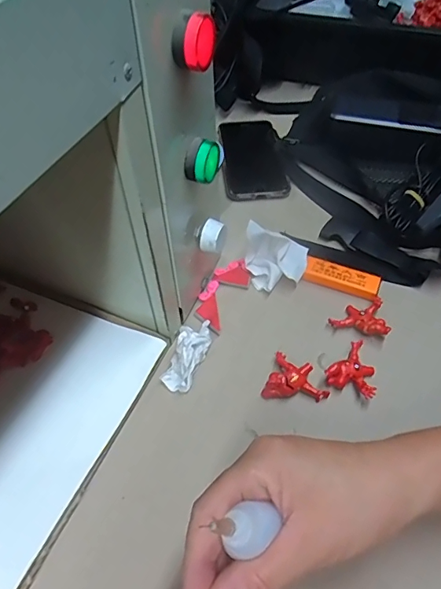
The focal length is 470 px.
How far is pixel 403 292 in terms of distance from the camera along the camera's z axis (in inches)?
16.54

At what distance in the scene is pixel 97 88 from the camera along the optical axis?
7.76 inches

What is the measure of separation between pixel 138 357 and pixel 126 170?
16.0 cm

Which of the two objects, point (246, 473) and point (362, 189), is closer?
point (246, 473)

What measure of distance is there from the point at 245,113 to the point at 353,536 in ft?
1.699

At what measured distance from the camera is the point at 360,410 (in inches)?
14.04

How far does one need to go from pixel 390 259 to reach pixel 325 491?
0.845 feet

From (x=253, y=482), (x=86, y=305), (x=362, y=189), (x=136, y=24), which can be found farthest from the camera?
(x=362, y=189)

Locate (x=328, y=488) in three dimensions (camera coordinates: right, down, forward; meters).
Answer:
(0.053, 0.095, 0.230)

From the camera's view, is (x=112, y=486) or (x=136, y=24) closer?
(x=136, y=24)

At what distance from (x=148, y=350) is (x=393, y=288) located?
0.228 metres

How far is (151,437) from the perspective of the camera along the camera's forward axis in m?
0.343

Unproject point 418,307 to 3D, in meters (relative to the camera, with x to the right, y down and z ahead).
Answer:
(0.178, 0.011, 0.413)

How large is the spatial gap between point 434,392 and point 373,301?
0.100 metres

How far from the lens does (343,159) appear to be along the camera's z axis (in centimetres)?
51.4

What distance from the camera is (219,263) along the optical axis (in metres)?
0.449

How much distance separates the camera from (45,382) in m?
0.357

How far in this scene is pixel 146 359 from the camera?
14.14 inches

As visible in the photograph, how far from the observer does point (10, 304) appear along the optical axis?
1.294 feet

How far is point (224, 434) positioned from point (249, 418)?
0.071ft

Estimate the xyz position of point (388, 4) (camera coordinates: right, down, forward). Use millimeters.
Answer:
(269, -464, 721)

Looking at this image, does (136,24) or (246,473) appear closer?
(136,24)

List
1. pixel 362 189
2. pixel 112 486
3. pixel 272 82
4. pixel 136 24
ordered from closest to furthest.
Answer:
pixel 136 24 → pixel 112 486 → pixel 362 189 → pixel 272 82
